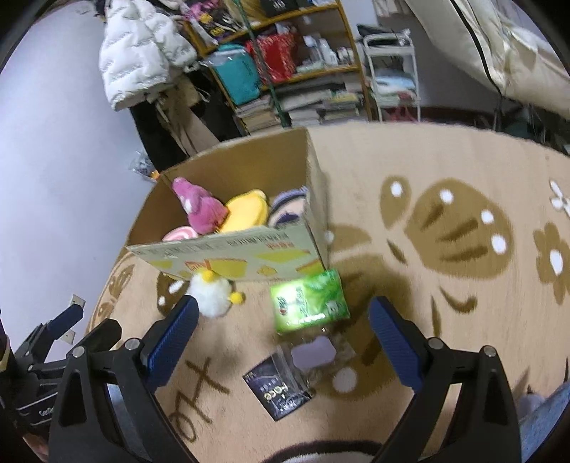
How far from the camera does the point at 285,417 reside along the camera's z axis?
176 millimetres

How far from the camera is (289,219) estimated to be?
229mm

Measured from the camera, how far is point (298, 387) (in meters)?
0.175

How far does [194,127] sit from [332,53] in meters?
0.820

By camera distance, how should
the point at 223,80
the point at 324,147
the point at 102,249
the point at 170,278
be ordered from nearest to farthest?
the point at 170,278
the point at 324,147
the point at 223,80
the point at 102,249

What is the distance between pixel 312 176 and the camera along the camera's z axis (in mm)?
208

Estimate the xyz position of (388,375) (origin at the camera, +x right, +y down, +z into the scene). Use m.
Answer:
(0.104, 0.138, 0.168)

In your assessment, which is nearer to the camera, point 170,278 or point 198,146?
point 170,278

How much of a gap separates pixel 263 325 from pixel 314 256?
106 millimetres

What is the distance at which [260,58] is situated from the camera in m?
0.752

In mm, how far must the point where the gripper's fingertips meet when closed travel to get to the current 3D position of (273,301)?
102

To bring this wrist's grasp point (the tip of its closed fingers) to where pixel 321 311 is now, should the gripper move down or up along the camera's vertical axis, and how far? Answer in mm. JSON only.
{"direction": "down", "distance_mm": 37}

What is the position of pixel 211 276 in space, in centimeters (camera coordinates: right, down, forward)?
(-8.8, 4.9, 25.6)

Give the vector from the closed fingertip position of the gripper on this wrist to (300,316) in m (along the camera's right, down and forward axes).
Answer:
(0.016, 0.043, 0.079)

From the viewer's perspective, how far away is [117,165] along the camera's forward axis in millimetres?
958

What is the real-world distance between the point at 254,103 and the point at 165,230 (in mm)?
926

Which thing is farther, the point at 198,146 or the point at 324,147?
the point at 198,146

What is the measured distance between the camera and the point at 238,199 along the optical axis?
12.13 inches

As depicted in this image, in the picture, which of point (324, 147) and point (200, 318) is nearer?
point (200, 318)

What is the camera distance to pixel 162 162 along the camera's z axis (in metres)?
1.042

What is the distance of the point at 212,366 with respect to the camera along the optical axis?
231 millimetres

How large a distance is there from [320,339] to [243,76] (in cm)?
108.3

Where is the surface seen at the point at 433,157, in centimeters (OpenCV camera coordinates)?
(25.4, -13.3, 29.3)

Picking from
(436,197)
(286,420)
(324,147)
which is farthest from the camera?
(324,147)

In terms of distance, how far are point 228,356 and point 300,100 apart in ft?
3.641

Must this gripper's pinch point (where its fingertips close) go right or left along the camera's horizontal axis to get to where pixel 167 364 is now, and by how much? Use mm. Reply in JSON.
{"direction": "left", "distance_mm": 48}

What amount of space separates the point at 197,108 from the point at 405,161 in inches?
44.43
